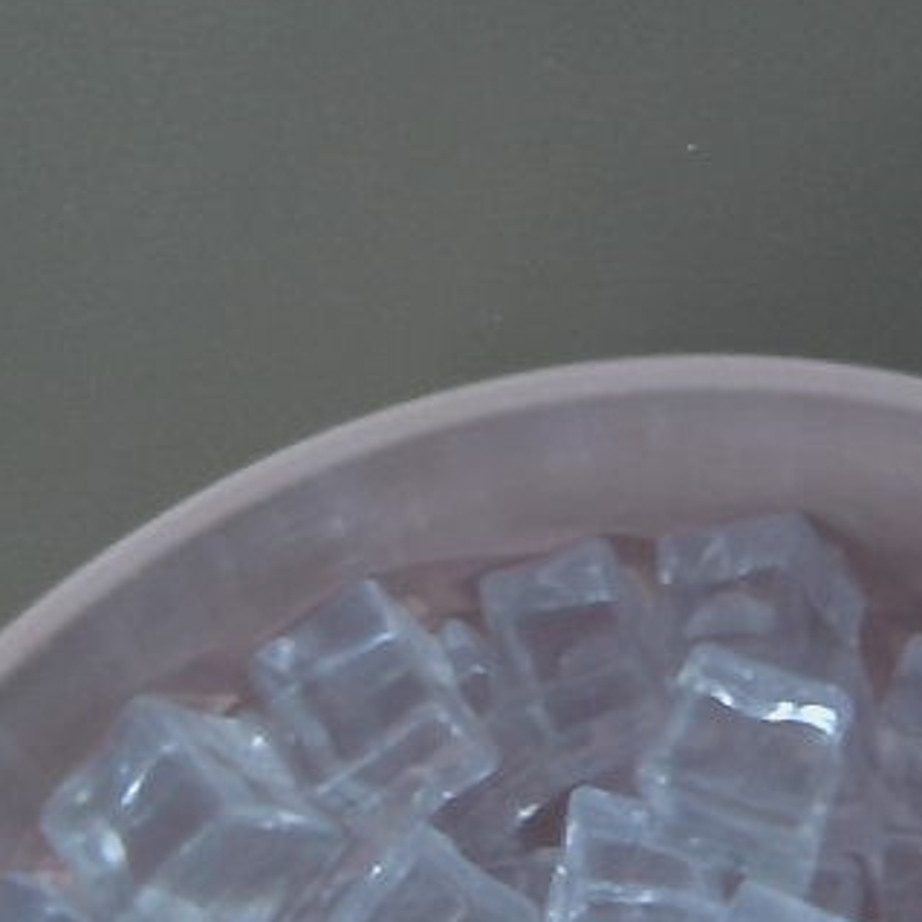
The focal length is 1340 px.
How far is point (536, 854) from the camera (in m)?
0.176
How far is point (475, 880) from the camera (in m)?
0.171
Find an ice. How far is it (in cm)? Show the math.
Position in the image: (374, 721)
Edges: (310, 619), (432, 809)
Size in the image = √((432 − 310)² + (809 − 619)²) = 226 px
Physical size ≈ 2.9 cm
Depth = focal length × physical size / size in the image = 1340 × 2.9 / 226 = 17.2 cm
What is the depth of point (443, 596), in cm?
19.2
